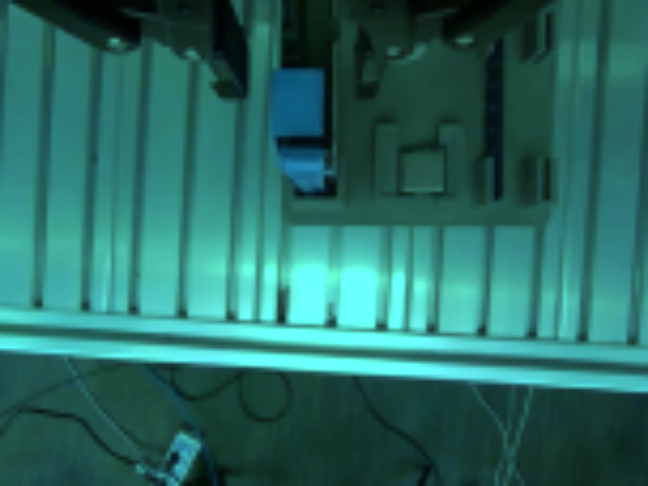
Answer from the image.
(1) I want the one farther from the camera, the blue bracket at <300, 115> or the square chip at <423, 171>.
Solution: the square chip
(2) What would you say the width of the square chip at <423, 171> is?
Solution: 32 mm
